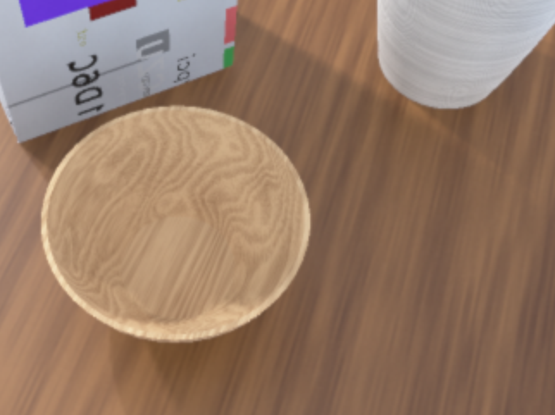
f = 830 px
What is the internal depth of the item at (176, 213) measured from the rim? Roughly 3.9cm
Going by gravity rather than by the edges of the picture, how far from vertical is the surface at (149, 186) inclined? Roughly 34 degrees
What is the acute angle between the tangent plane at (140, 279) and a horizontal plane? Roughly 0 degrees
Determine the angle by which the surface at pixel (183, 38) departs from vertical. Roughly 0 degrees
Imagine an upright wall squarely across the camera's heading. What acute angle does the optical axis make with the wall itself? Roughly 31 degrees
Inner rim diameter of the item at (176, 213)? Roughly 8.4cm
